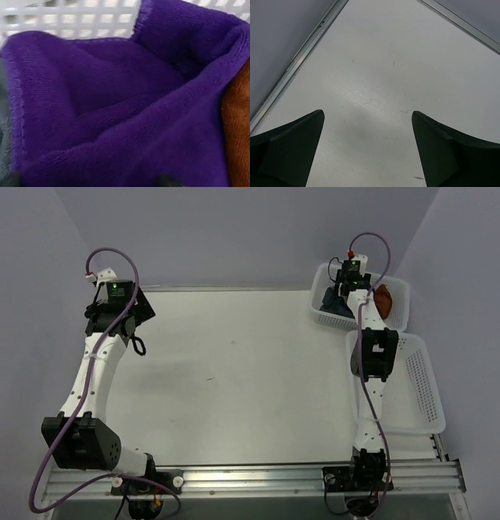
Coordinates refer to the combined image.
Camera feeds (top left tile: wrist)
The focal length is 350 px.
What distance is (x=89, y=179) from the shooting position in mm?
126

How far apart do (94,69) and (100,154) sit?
5.0cm

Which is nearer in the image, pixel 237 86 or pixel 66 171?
pixel 66 171

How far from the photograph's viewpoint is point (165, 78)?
0.17m

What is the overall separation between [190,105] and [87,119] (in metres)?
0.04

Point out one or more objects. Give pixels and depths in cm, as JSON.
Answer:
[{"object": "purple towel", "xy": [109, 141], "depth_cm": 12.6}]

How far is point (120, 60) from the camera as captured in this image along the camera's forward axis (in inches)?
6.84

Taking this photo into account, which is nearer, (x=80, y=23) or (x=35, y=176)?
(x=35, y=176)

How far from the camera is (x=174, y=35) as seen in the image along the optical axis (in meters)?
0.17

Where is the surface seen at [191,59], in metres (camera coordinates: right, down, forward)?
(0.033, -0.016, 0.180)

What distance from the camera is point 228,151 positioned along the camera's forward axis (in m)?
0.17

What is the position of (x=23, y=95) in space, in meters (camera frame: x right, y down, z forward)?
(-0.042, 0.001, 0.139)

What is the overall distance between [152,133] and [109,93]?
34mm

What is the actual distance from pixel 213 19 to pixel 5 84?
0.10 m

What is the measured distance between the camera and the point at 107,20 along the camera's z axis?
206 mm

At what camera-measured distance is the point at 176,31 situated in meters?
0.17

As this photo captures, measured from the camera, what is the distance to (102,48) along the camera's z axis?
0.589 ft

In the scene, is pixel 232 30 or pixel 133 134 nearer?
pixel 133 134
